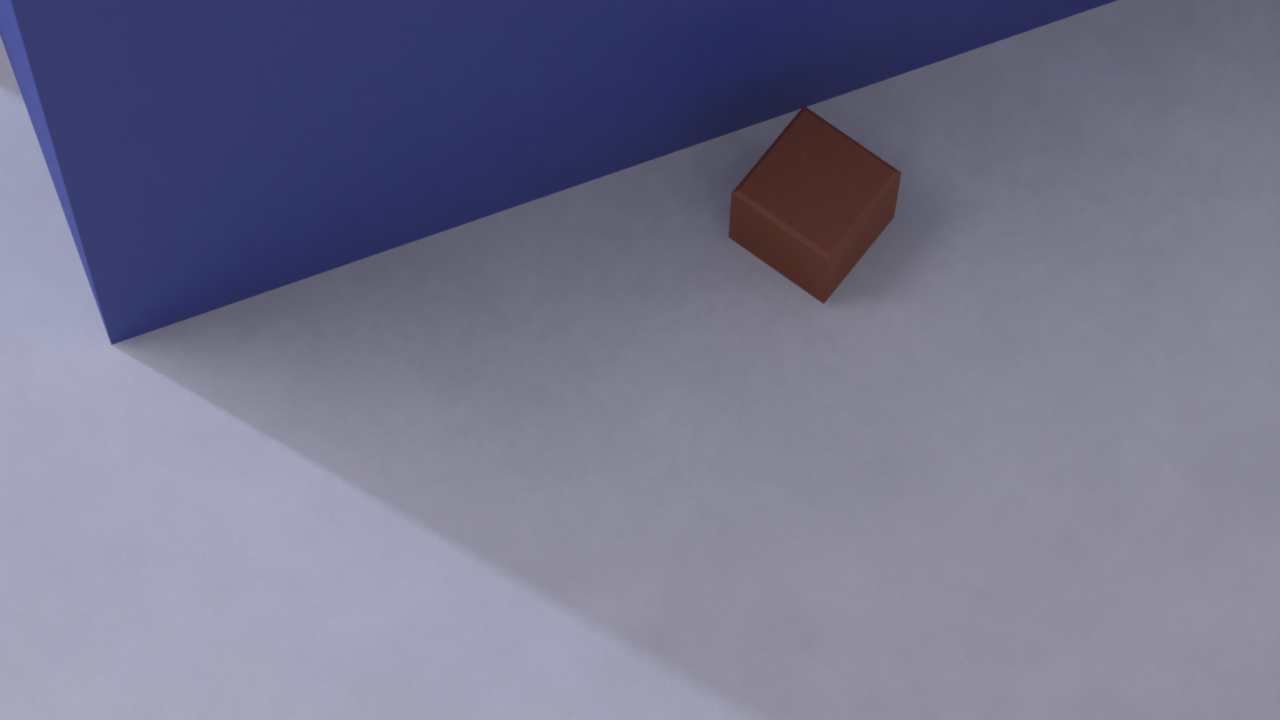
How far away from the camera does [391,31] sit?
1.035 metres

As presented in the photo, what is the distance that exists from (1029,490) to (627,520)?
0.357 feet

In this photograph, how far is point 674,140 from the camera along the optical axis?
45.69 inches

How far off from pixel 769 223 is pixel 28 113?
0.211m

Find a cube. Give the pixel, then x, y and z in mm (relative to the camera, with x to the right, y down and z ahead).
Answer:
(813, 204), at (47, -42, 1127)

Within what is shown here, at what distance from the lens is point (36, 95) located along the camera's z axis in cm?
101.5

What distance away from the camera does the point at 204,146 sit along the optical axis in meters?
1.055

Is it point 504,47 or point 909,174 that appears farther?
point 909,174

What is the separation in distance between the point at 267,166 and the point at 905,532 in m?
0.199

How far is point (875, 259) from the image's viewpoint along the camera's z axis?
1.157m

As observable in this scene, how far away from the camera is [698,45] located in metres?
1.109

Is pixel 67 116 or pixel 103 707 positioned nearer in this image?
pixel 67 116

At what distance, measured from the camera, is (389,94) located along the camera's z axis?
1.067 meters

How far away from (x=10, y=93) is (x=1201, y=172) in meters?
0.333

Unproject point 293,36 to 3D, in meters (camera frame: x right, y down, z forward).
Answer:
(-0.084, -0.078, 1.018)

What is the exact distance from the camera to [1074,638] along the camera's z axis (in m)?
1.117

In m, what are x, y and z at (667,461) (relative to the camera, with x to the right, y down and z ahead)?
(0.007, 0.027, 1.134)
